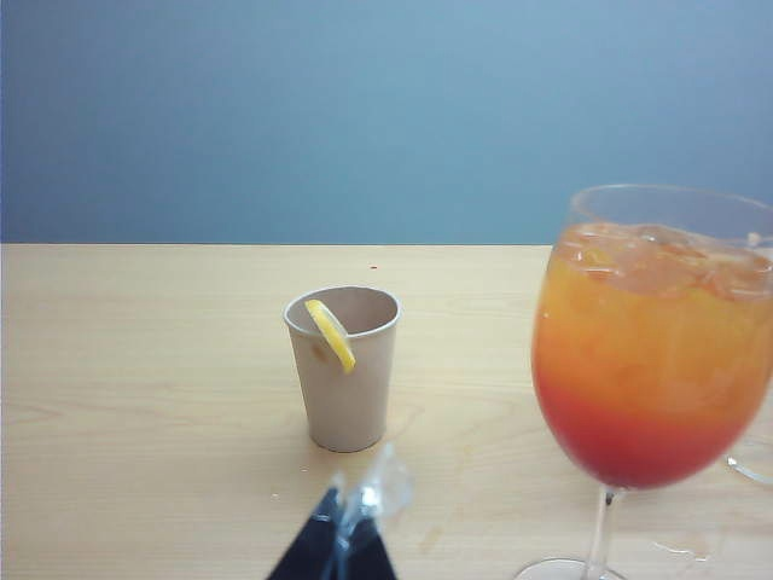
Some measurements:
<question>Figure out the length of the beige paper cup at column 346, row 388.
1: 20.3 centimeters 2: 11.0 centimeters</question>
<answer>2</answer>
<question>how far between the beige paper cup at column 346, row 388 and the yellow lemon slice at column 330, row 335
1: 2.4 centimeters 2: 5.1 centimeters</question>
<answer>2</answer>
